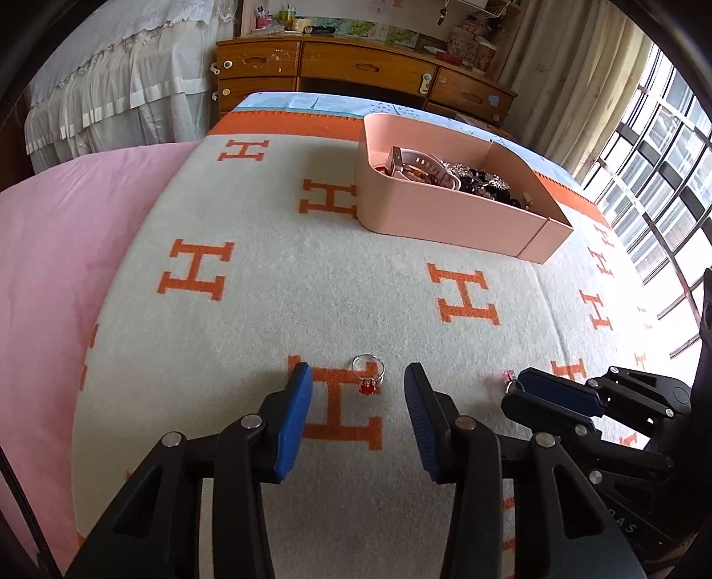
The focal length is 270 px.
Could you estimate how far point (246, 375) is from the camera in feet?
0.403

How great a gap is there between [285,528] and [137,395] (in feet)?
0.325

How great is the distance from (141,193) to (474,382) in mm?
543

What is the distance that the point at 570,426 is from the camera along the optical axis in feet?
0.292

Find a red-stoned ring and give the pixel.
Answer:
(368, 379)

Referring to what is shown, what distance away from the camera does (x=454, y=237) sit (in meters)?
0.187

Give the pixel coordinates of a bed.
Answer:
(66, 250)

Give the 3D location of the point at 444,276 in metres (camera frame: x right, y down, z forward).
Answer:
(0.060, -0.017, 0.176)

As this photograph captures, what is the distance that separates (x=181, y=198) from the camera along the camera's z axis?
179 mm

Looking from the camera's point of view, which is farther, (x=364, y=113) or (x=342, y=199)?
(x=364, y=113)

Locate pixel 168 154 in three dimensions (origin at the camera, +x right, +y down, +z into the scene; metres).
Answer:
(-0.385, -0.305, 0.409)

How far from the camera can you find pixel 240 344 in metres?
0.130

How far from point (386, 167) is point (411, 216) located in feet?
0.230

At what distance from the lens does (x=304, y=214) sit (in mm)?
186

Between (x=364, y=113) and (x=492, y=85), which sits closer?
(x=364, y=113)

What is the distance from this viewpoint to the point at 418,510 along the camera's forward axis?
100 mm

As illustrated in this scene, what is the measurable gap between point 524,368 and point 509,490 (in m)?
0.078

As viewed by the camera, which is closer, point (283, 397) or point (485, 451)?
point (485, 451)

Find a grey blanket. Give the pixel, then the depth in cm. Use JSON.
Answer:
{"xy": [312, 276], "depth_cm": 15.9}

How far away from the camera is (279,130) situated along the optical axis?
254 mm
